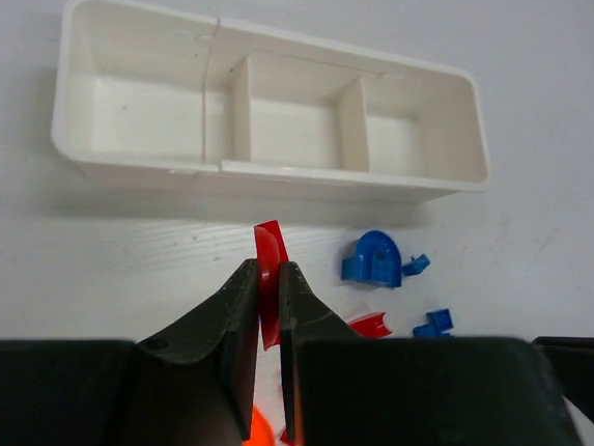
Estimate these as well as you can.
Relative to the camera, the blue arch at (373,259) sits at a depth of 29.4 cm.
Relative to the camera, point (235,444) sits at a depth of 8.0 cm.
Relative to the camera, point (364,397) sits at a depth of 3.1 cm.
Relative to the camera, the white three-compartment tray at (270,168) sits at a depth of 23.1 cm.
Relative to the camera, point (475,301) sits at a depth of 34.4 cm.
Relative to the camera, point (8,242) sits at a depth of 22.9 cm.
